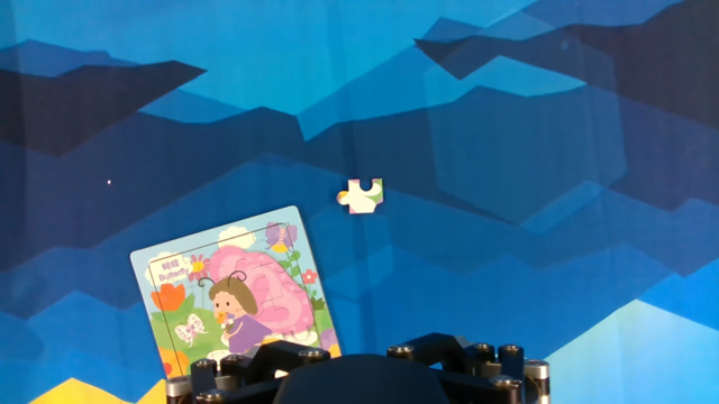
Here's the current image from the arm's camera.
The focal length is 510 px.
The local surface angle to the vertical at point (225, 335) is 89°.
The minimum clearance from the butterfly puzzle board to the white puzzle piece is 1.4 in.
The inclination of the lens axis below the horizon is 89°.
